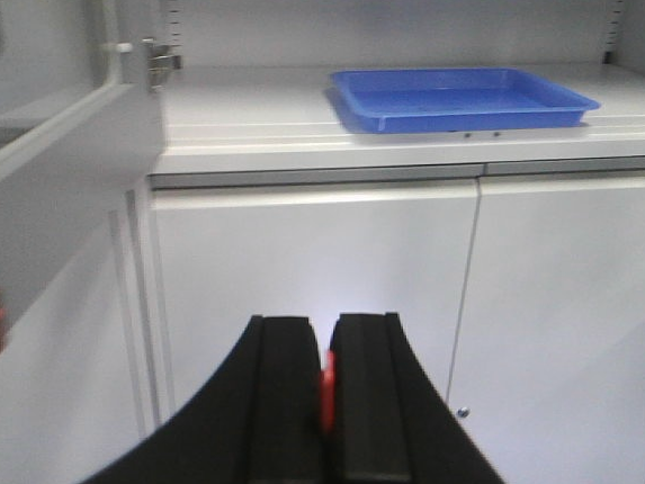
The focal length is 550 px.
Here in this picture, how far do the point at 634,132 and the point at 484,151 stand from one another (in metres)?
0.214

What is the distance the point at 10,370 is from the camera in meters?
0.755

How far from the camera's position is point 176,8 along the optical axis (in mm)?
981

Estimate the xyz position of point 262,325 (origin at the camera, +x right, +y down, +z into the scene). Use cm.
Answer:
(-1.2, 1.7, 11.6)

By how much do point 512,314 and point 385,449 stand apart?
0.787 meters

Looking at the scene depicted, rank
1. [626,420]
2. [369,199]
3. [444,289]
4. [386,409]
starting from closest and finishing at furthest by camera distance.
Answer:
[386,409]
[369,199]
[444,289]
[626,420]

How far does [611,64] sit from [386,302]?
0.747 metres

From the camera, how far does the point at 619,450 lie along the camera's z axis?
3.260 feet

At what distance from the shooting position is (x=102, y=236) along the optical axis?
26.68 inches

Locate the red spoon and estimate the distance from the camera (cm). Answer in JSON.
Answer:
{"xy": [327, 382], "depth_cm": 9.6}

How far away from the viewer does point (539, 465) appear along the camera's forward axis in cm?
98.1

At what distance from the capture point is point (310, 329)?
0.117 m

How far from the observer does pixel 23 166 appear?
1.118 feet

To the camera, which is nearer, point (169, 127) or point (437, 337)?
point (169, 127)

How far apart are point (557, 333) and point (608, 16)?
667 millimetres

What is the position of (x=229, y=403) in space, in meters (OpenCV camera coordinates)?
(-0.014, 0.025, 0.087)

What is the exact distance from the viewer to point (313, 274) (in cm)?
73.5

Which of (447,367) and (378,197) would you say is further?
(447,367)
